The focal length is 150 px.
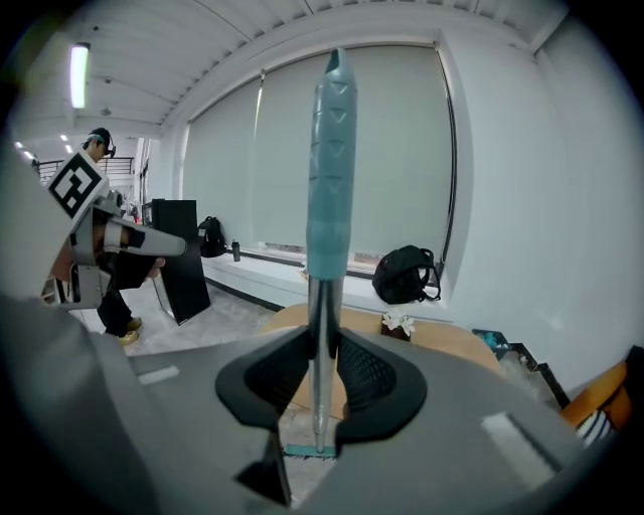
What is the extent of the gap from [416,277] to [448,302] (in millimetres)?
318

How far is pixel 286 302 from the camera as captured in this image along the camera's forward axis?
127.2 cm

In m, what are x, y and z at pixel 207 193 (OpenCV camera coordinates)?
(-1.572, -0.819, 1.653)

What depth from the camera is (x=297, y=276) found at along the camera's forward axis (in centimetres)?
127.6

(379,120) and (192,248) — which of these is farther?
(192,248)

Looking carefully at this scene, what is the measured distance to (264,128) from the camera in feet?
3.793

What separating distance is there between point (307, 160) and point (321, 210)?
1.282 metres

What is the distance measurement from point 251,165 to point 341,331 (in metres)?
1.715

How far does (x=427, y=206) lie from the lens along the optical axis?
92.7 centimetres

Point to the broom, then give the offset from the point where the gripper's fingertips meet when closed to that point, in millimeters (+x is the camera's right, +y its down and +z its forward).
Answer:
(331,151), offset (10, -104, -41)

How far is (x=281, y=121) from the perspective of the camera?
3.552 feet

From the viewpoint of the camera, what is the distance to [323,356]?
0.095 m

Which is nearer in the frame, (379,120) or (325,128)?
(325,128)

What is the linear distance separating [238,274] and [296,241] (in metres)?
0.701

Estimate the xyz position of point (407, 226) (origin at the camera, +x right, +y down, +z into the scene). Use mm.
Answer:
(584, -203, 1010)

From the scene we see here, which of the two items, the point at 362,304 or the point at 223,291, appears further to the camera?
the point at 223,291

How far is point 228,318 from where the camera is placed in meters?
1.194

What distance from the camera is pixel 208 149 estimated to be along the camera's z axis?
4.847 feet
